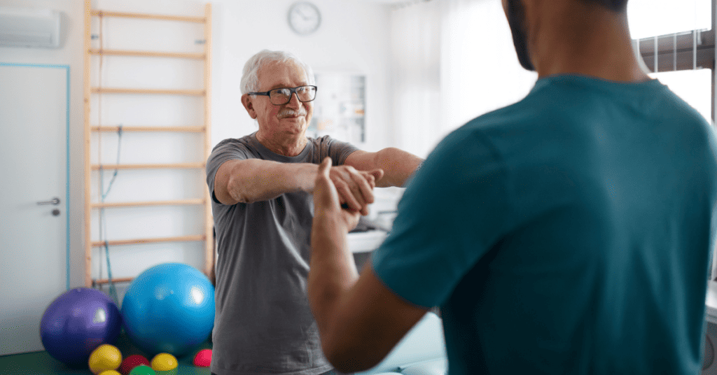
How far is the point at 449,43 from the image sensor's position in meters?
4.34

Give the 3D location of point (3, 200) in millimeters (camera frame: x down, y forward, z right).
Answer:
(102, 4047, -2791)

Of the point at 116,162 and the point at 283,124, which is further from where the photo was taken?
the point at 116,162

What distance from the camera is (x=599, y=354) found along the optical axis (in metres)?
0.54

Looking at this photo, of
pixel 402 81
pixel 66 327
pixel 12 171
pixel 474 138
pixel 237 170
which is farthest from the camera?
pixel 402 81

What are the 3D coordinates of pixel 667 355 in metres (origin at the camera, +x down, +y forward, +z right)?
(0.19, 0.58, 0.35)

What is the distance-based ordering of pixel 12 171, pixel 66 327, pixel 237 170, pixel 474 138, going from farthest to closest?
pixel 12 171 → pixel 66 327 → pixel 237 170 → pixel 474 138

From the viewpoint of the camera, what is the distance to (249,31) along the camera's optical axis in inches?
185

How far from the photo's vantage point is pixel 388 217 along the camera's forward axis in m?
4.47

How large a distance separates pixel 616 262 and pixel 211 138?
440 cm

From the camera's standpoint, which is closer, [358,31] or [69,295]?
[69,295]

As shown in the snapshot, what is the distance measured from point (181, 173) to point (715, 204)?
172 inches

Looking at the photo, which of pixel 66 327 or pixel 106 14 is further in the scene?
pixel 106 14

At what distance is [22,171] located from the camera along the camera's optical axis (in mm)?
4082

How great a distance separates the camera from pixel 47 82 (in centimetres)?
412

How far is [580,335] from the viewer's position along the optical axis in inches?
21.2

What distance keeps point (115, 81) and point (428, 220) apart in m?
4.39

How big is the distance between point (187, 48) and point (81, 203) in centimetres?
157

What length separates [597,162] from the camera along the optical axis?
51cm

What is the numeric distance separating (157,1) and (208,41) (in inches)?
21.8

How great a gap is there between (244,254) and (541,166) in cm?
108

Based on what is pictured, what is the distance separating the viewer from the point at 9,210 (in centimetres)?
406

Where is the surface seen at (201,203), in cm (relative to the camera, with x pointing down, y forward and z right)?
(14, 442, -135)
